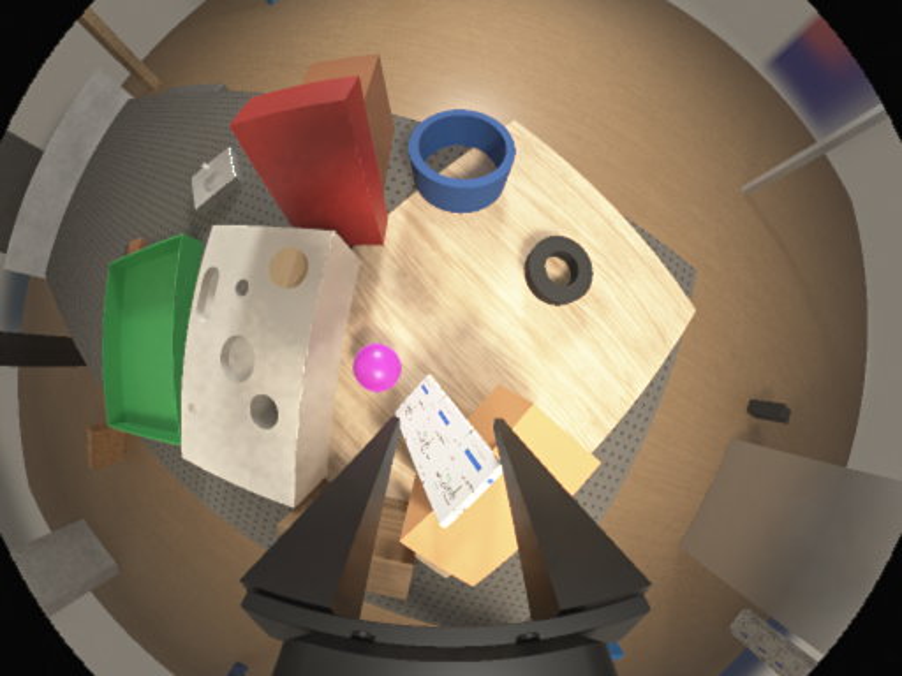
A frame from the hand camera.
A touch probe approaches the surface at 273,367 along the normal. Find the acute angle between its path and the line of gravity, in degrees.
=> 0
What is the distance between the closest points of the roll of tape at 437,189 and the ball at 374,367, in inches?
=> 5
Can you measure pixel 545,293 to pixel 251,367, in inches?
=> 10
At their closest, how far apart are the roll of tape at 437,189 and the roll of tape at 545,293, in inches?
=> 2
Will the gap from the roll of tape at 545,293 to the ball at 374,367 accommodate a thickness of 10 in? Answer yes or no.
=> No
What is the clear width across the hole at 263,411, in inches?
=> 1
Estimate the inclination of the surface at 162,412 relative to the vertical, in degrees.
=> 90
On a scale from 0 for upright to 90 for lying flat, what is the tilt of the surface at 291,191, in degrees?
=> 13
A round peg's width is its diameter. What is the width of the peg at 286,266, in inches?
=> 1
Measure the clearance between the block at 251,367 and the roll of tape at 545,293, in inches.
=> 6
